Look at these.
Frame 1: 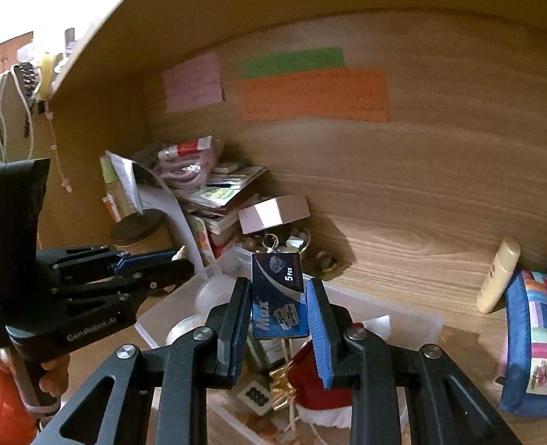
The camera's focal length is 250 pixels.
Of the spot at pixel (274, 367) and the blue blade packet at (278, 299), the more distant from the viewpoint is the spot at pixel (274, 367).
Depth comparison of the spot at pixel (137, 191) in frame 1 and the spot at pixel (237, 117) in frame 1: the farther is the spot at pixel (237, 117) in frame 1.
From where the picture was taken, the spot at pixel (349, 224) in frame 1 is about 33.7 cm away.
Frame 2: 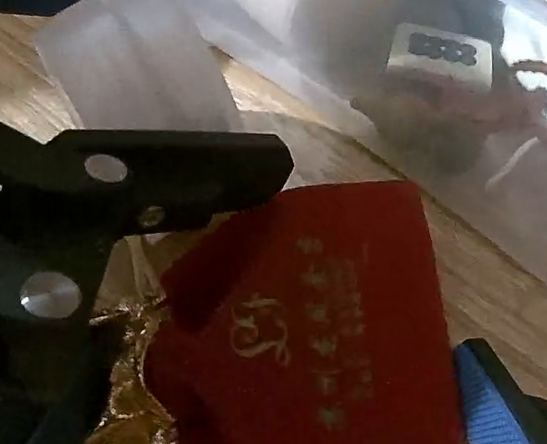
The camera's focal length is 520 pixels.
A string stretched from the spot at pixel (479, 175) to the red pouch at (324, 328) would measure 5.5 cm.
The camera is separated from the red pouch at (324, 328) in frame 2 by 10.7 cm.
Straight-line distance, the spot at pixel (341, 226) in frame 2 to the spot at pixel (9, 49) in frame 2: 17.7 cm.
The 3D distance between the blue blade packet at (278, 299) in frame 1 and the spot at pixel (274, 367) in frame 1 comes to 11.3 cm.
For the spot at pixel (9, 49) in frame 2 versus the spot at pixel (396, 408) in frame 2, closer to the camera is the spot at pixel (396, 408) in frame 2.
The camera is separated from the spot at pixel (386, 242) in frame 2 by 11.4 cm.
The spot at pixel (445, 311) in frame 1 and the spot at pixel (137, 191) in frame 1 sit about 40.5 cm from each other.
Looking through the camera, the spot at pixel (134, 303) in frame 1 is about 15.5 cm away.
